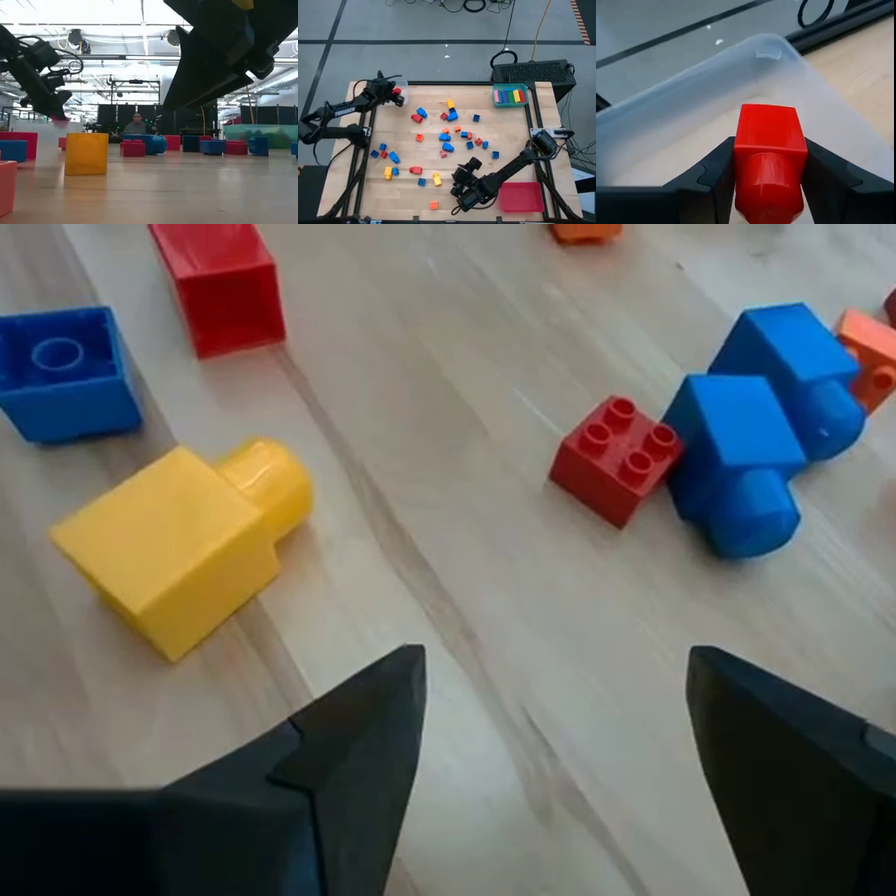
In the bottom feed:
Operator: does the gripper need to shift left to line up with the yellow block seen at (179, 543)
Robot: Yes
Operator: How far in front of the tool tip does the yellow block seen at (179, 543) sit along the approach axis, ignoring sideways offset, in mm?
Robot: 37
